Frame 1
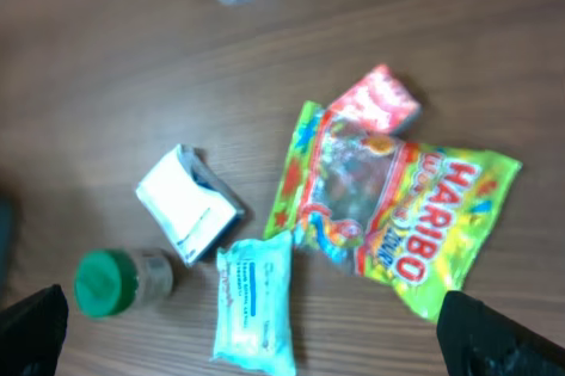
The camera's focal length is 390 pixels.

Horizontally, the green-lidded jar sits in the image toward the left.
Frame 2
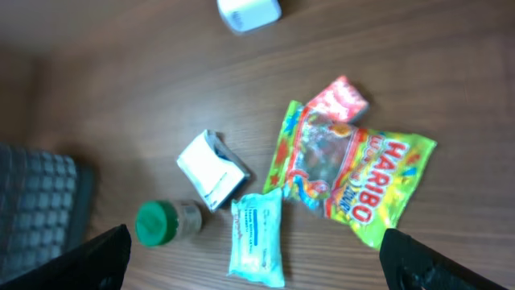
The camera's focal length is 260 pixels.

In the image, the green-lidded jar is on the left.
